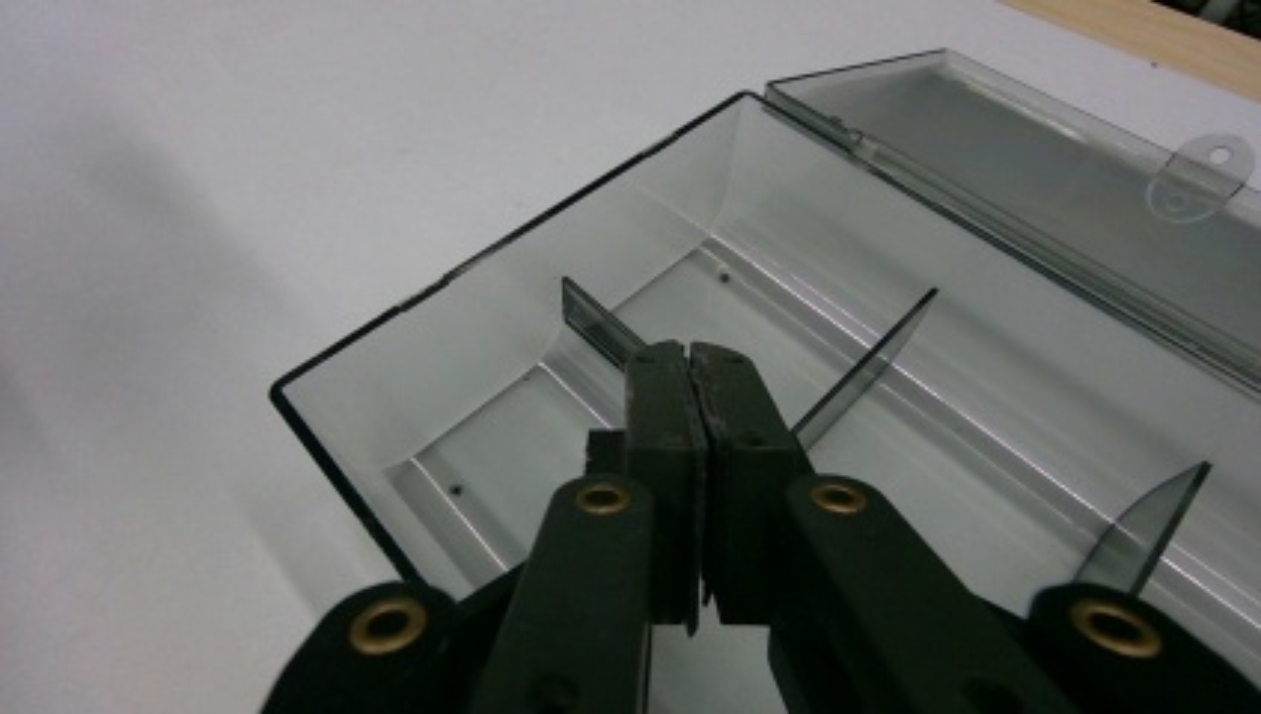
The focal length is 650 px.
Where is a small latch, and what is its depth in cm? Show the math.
Pixel: (1205, 171)
Opposite edges: (1175, 153), (1223, 202)
Size in the image = √((1223 - 1175)² + (202 - 153)²) = 69 px
True size ≈ 2.1 cm
Depth = focal length × true size / size in the image = 650 × 2.1 / 69 = 19.8 cm
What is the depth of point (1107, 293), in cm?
12.0
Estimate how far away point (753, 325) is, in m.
0.170
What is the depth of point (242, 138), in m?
0.211
